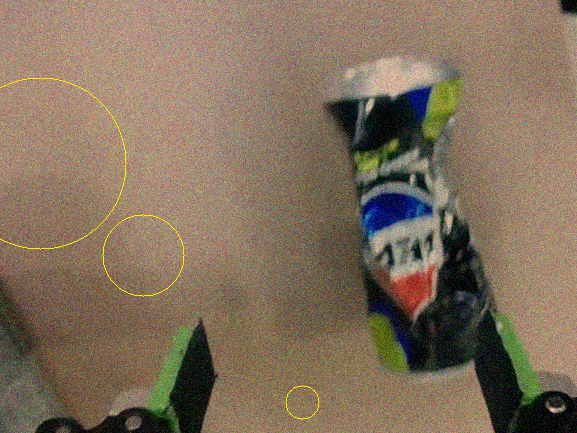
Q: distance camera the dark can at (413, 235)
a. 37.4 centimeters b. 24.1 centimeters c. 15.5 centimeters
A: c
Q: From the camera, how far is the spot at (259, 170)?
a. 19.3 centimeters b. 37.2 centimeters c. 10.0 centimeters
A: a
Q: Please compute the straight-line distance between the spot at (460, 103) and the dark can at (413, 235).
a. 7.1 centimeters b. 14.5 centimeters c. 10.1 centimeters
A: a
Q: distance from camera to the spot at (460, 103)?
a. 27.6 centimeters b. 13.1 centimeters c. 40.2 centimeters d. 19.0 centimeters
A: d
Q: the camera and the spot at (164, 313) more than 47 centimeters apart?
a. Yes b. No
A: b
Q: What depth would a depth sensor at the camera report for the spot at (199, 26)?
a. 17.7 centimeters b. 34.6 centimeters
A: a
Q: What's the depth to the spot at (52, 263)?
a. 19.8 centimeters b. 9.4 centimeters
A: a
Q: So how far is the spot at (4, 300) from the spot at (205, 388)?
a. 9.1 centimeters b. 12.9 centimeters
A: b
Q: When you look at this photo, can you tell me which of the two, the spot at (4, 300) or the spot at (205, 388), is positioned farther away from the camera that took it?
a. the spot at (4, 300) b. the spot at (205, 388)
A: a
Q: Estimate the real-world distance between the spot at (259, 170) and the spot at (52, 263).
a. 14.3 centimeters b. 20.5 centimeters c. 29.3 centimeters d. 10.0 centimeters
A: d
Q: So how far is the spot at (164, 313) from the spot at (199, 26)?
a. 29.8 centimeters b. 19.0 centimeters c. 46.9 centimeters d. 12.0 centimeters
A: d
